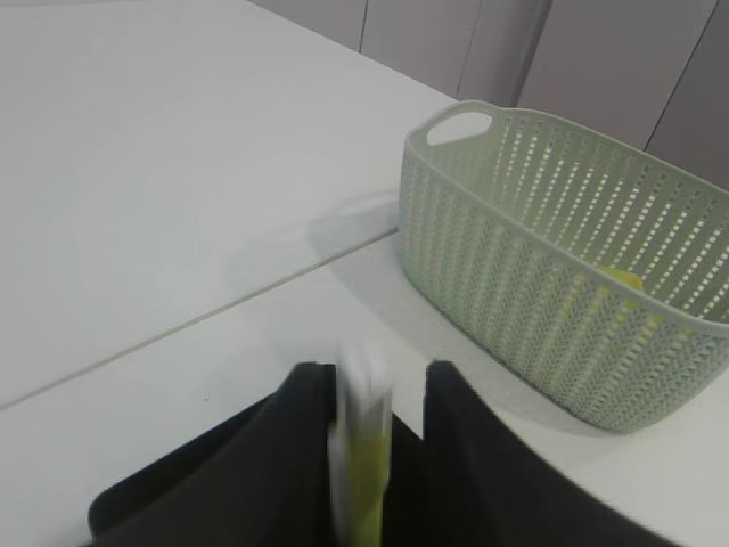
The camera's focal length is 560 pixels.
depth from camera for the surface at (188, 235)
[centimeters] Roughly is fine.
Roughly 38 cm.
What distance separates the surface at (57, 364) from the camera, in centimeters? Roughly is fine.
Roughly 27 cm.
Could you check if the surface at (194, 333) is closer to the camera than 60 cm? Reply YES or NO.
YES.
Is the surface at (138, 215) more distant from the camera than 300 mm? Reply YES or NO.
YES.
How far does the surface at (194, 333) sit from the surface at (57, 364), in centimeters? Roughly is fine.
Roughly 7 cm.
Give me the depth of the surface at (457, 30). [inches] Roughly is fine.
Roughly 54 in.
